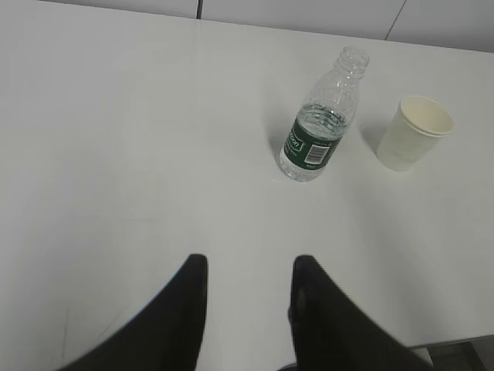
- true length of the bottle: 17 cm
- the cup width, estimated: 6 cm
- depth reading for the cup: 46 cm
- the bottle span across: 6 cm
